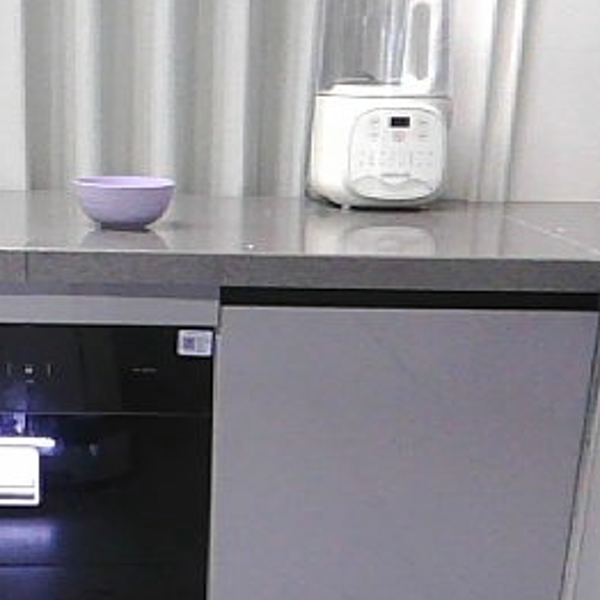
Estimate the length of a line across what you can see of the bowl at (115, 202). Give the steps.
Physical span ≈ 11.5 cm
Edges: (79, 202), (168, 202)
Apparent span = 168 − 79 = 89 px
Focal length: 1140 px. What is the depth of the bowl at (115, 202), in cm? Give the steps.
Depth = focal length × physical span ÷ apparent span = 1140 × 11.5 ÷ 89 = 147.3 cm
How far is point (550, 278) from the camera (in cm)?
134.8
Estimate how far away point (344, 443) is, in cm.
141.9
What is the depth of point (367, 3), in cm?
176.7
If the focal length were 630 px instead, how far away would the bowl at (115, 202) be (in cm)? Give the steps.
Depth = focal length × physical span ÷ apparent span = 630 × 11.5 ÷ 89 = 81.4 cm
